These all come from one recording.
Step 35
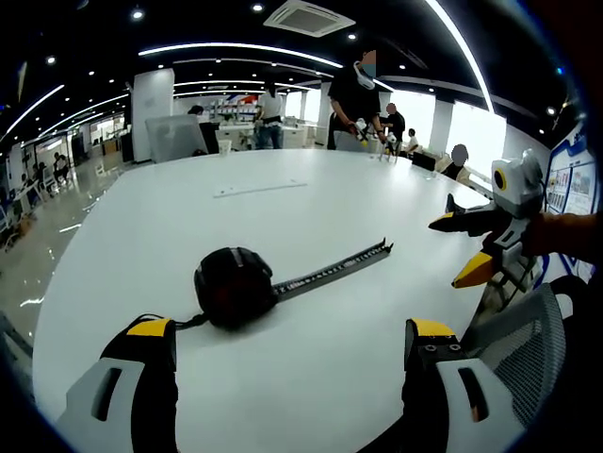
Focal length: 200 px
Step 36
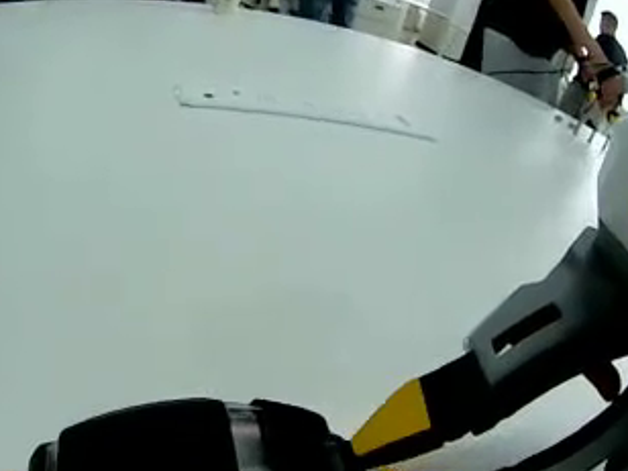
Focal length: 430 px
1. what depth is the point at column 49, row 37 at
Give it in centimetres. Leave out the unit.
50.3
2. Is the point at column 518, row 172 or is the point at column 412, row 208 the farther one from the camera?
point at column 518, row 172
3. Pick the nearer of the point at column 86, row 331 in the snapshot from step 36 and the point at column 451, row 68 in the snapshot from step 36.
point at column 86, row 331 in the snapshot from step 36
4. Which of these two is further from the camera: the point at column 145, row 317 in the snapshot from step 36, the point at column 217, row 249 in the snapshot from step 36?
point at column 217, row 249 in the snapshot from step 36
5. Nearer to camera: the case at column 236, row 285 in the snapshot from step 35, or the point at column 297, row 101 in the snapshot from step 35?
case at column 236, row 285 in the snapshot from step 35
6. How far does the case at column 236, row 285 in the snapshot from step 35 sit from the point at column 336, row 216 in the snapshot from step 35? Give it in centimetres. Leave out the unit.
34.2
